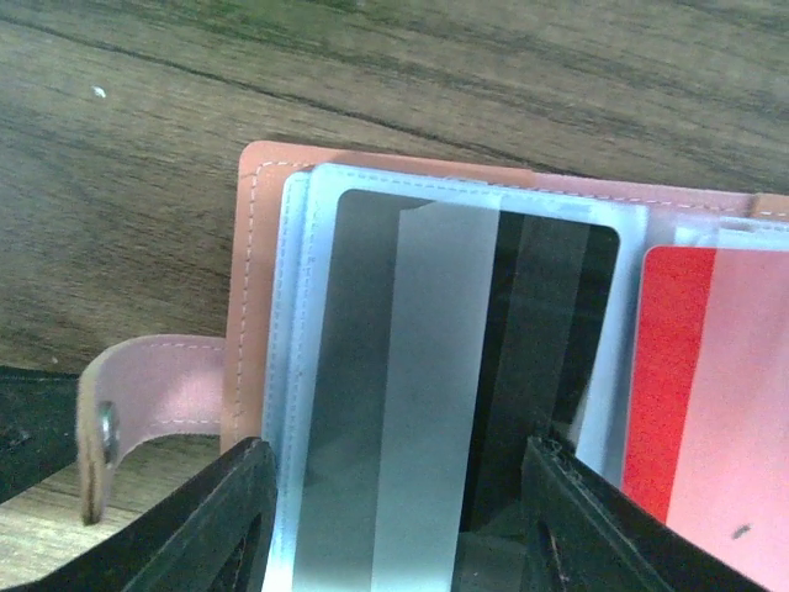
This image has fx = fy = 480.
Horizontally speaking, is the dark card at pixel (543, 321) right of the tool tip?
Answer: Yep
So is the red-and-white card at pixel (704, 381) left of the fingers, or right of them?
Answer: Right
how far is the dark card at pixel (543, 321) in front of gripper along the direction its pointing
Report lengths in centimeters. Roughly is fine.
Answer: 1 cm
